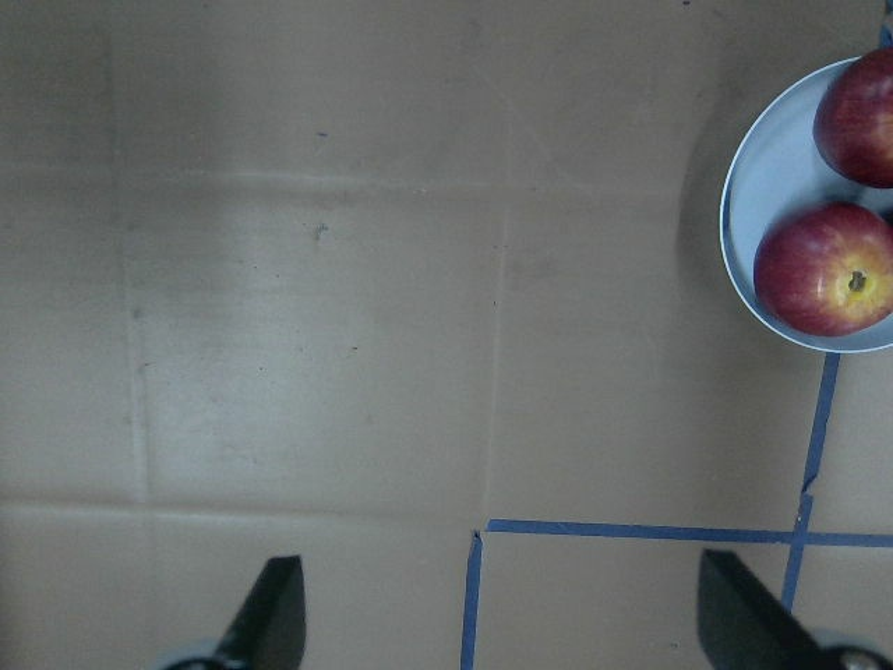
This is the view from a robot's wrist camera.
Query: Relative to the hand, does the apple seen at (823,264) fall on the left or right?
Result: Right
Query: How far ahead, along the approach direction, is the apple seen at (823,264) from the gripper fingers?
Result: 8.3 inches
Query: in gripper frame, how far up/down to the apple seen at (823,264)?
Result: Up 3.0 inches
